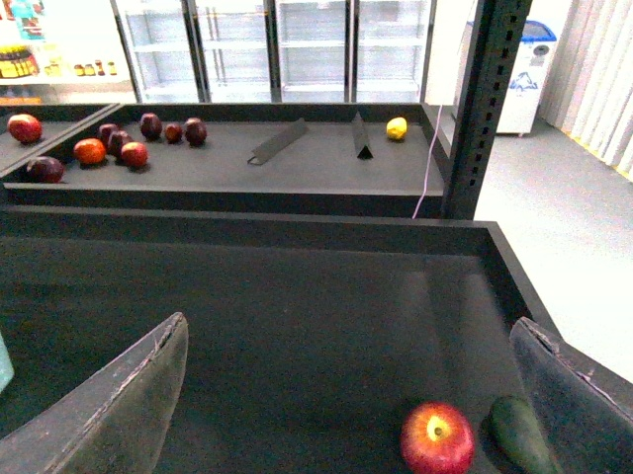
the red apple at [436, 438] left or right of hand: right
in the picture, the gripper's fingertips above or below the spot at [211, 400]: above
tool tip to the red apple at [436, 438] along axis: 18.1 centimeters
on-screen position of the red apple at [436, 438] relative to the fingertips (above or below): below
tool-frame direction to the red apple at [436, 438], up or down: down
